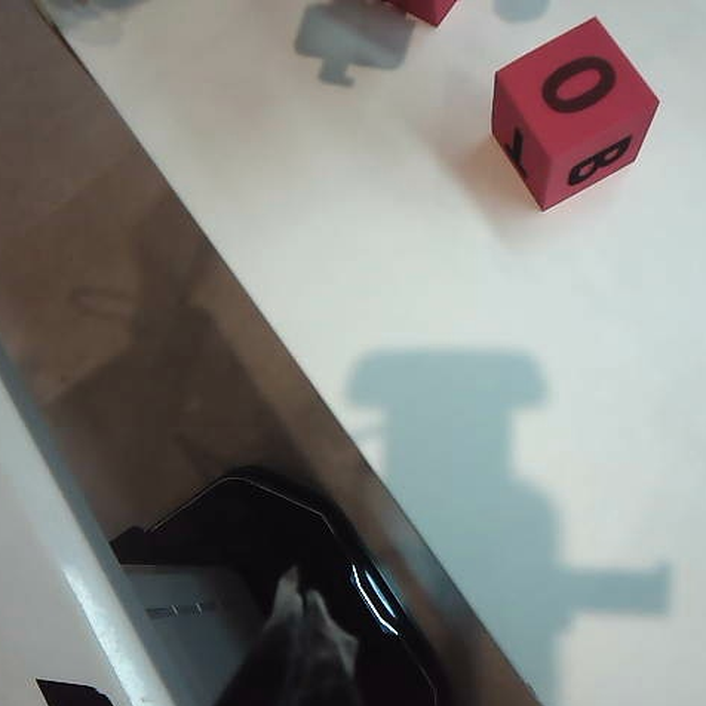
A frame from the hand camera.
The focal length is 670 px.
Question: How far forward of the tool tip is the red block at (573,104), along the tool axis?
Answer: Approx. 24 cm.

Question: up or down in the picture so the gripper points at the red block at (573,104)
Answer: Up, in the camera frame.

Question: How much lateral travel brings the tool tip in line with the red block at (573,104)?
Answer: From here, 9 cm right.

